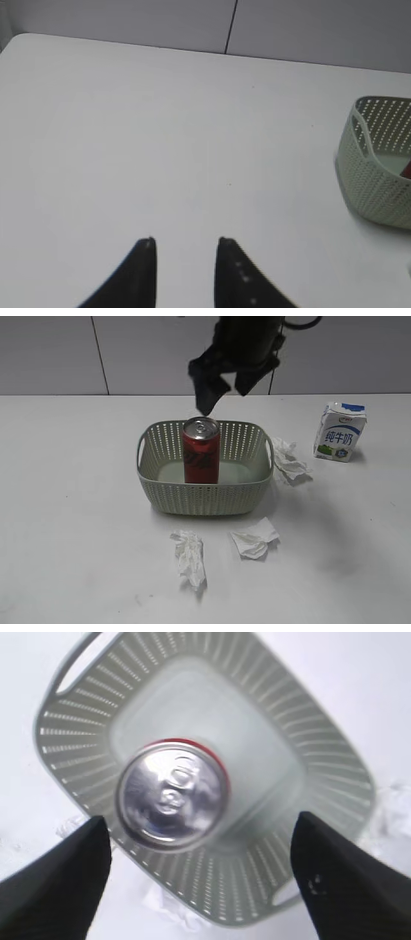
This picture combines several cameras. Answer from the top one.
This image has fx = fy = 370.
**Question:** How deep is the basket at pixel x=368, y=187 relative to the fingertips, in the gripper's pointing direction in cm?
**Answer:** 23.7

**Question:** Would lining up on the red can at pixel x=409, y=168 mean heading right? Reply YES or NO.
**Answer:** YES

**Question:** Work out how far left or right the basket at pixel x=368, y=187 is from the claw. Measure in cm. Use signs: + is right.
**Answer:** 18.5

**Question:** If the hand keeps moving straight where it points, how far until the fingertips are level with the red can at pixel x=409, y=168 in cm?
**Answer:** 27.0

